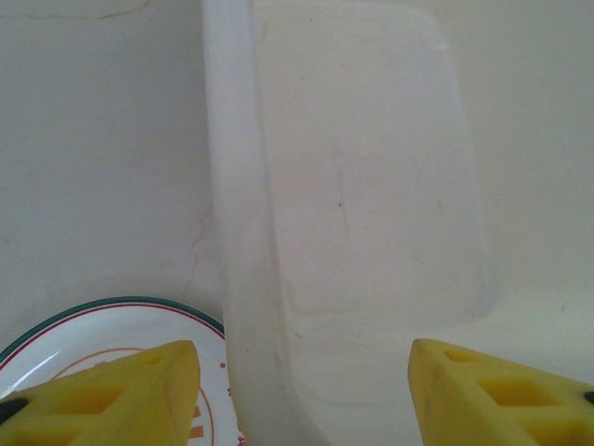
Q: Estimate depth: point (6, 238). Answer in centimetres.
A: 23.3
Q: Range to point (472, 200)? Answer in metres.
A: 0.305
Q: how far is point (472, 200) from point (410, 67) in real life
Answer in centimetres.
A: 12.6
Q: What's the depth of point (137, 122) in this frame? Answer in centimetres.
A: 26.5
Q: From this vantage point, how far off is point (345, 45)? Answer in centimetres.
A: 30.2
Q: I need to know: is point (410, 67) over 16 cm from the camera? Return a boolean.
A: true
